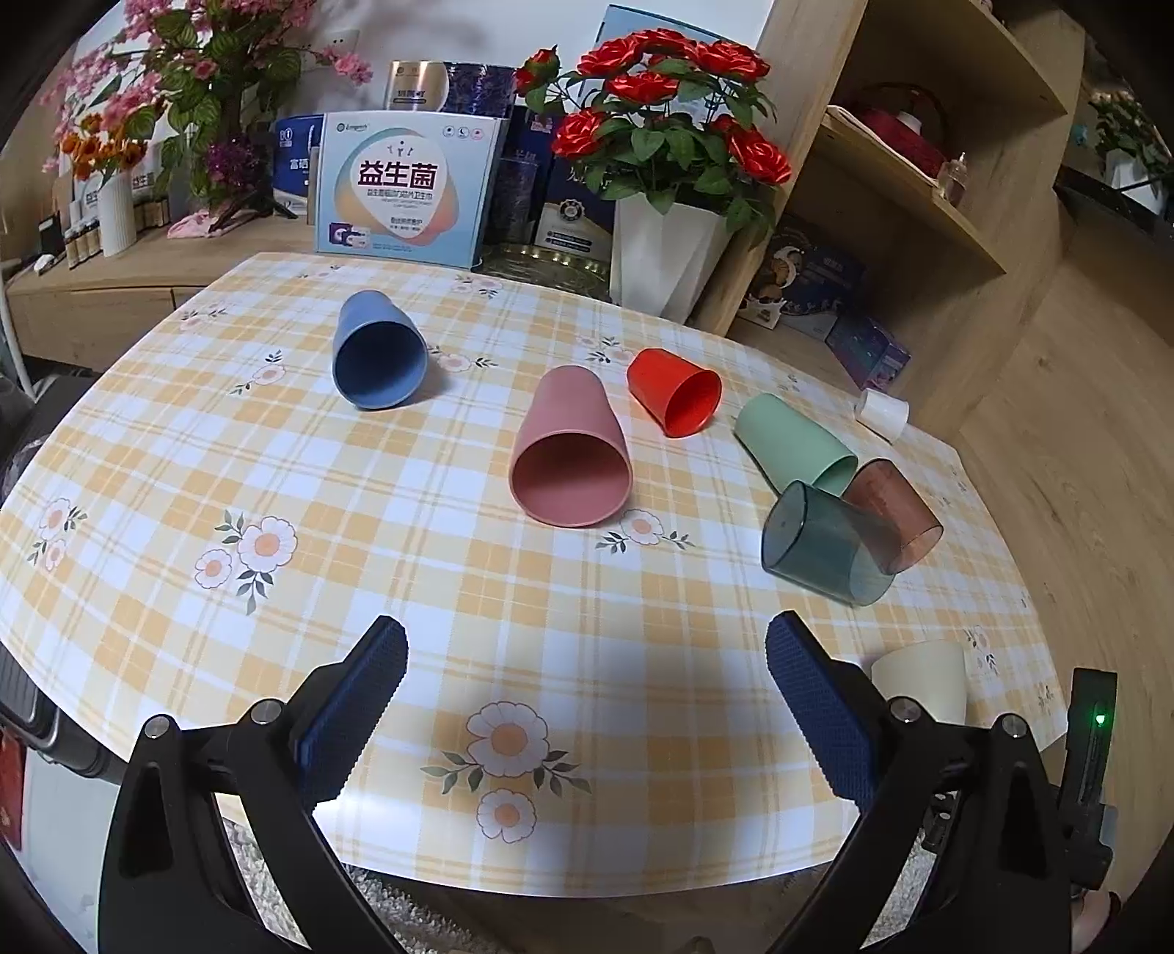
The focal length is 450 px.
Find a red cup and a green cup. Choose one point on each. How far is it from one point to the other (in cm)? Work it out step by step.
Red cup: pixel (662, 389), depth: about 35.2 cm
Green cup: pixel (784, 442), depth: about 34.2 cm
Offset across the image: about 10.9 cm
Depth offset = 35.2 - 34.2 = 1.0 cm
Straight-line distance = sqrt(offset across the image^2 + depth offset^2) = sqrt(10.9^2 + 1.0^2) = 10.9 cm
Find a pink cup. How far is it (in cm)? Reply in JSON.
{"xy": [569, 468], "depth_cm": 30.4}
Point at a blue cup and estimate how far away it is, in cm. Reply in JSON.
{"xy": [381, 352], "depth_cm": 32.5}
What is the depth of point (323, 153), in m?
0.43
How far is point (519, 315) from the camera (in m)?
0.46
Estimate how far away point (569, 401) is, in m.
0.27
